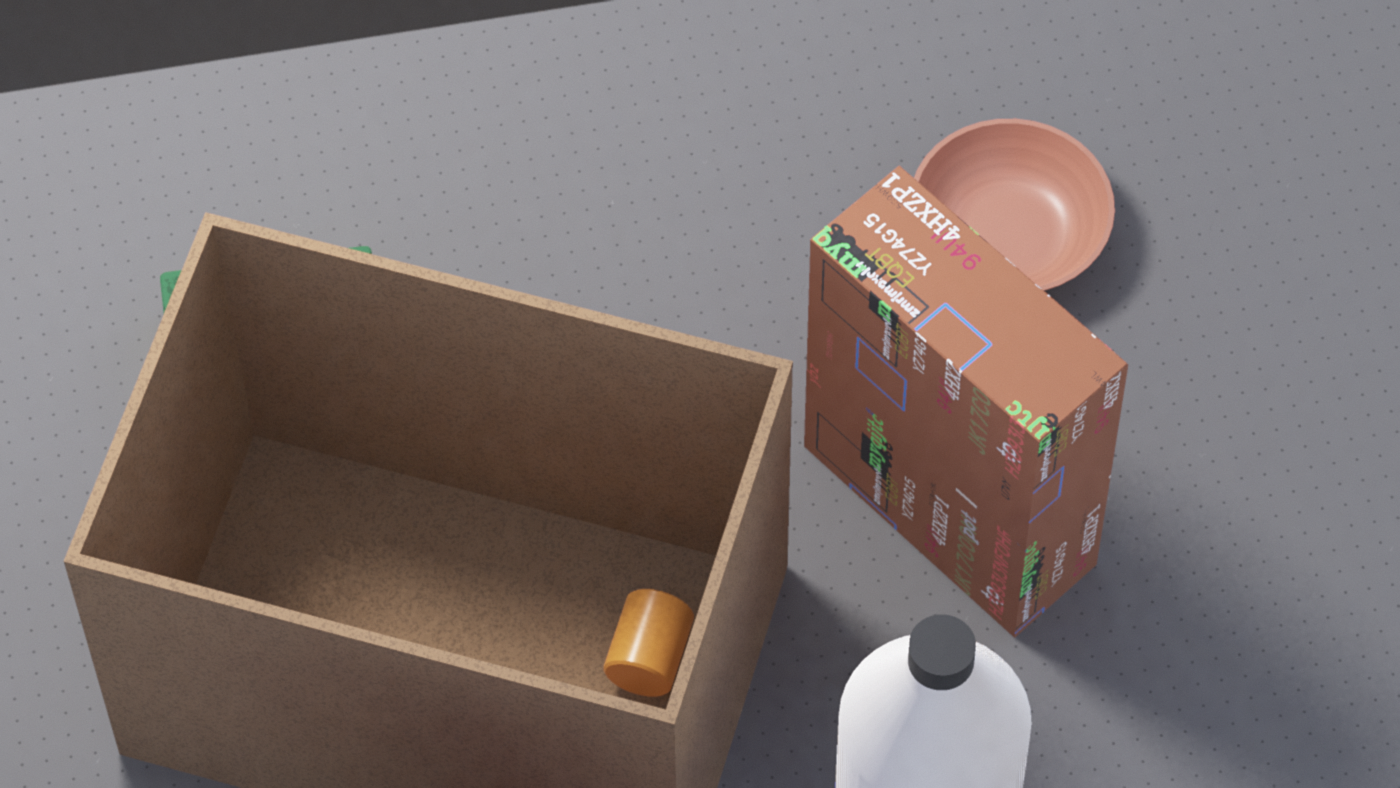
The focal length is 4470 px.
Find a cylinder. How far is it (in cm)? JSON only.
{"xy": [648, 642], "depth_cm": 228.3}
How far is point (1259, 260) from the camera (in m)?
2.44
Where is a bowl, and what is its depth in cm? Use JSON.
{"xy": [1025, 194], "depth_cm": 245.2}
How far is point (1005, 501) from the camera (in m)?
2.22
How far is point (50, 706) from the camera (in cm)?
231.0
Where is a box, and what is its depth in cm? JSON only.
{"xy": [959, 400], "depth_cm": 217.9}
